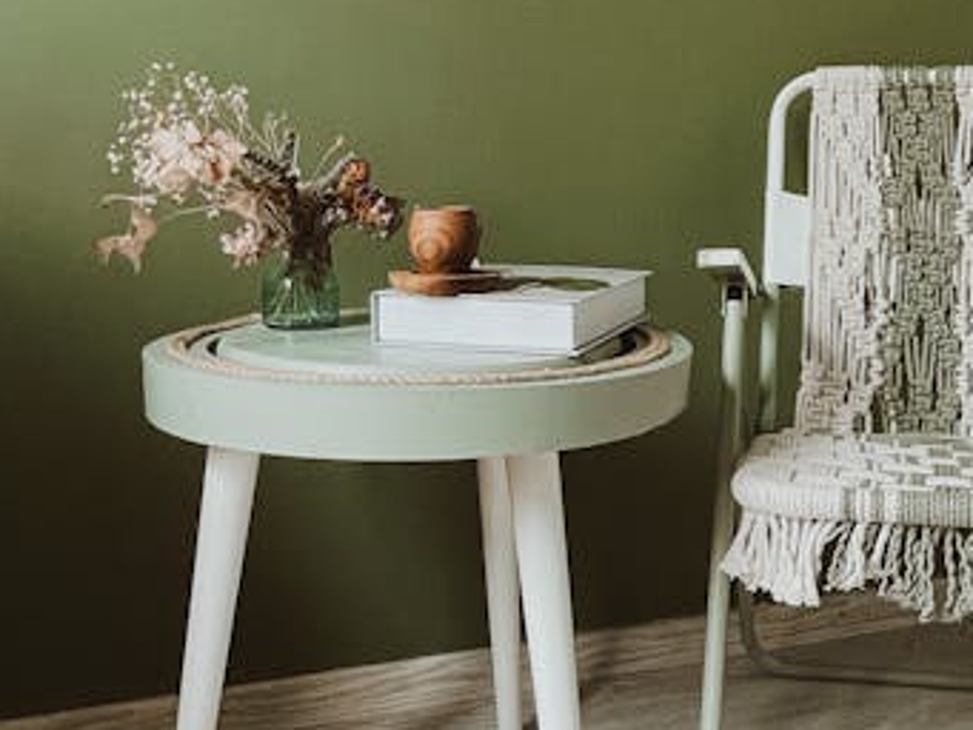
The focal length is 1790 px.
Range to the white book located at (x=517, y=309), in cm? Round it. 159 centimetres
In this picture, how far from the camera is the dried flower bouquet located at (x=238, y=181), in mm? 1639 millimetres
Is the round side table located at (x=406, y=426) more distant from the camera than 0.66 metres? yes
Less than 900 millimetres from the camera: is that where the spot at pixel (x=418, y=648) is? no
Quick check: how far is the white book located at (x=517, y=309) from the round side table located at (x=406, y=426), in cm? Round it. 17 centimetres
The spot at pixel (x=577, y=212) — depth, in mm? 2097 millimetres
